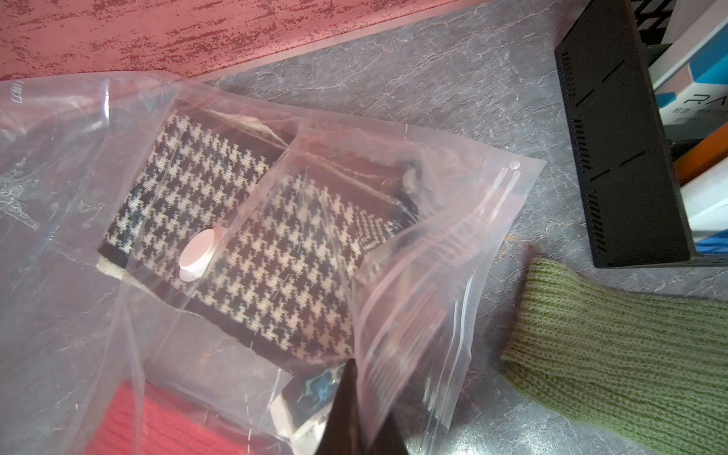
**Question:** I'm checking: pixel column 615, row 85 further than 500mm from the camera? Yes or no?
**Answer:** no

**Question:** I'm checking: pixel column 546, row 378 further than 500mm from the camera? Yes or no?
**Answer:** no

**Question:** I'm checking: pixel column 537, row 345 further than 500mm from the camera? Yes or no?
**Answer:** no

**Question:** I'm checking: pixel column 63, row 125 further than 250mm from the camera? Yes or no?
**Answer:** yes

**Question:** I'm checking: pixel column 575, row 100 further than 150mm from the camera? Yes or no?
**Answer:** yes

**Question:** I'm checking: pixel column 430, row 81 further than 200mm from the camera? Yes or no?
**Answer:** yes

